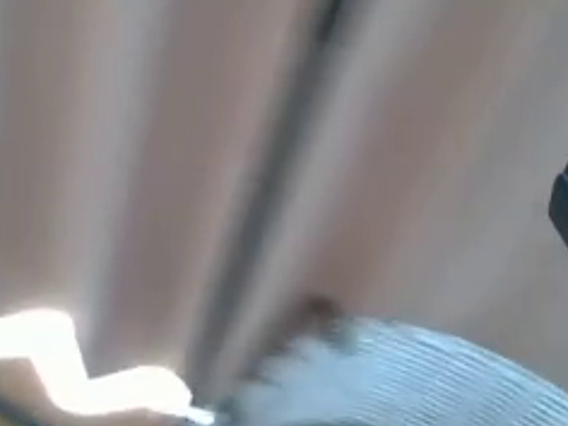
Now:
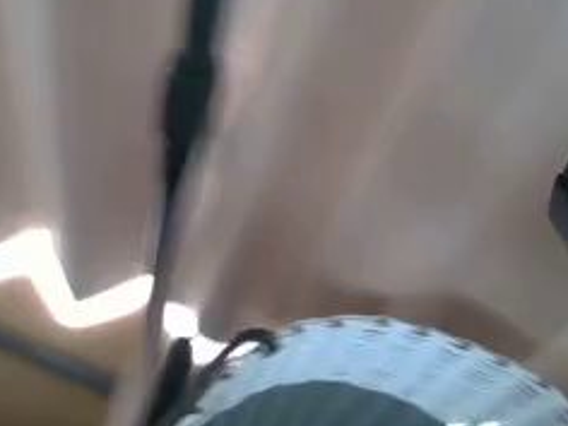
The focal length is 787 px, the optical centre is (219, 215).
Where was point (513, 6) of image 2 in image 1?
out of view
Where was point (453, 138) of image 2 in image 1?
[507, 176]
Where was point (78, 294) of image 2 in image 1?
[87, 372]
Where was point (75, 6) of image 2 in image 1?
[166, 11]
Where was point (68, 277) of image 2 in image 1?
[79, 355]
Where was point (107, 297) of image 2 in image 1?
[117, 379]
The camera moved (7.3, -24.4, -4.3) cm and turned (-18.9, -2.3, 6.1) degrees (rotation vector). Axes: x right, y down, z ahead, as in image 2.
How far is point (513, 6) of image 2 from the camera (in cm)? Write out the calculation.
Match in image 1: out of view, so can't triangulate
Estimated depth ≈ 59.2 cm
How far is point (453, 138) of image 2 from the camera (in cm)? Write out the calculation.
Match in image 1: (507, 176)
Lens distortion: small
Without the rotation = (507, 176) rotated by (18.9, 2.3, -6.1) degrees = (548, -138)
Parallax in y = -138 - 138 = -276 px
Pixels from centre = -138 - 215 = -353 px
Depth = (focal length * move down - pixels from centre * move ahead) / parallax = (787 * (-24.4) - (-353) * (-4.3)) / (-276) = (-19202.8 - 1517.9) / (-276) = -20720.7 / (-276) = 75.1 cm
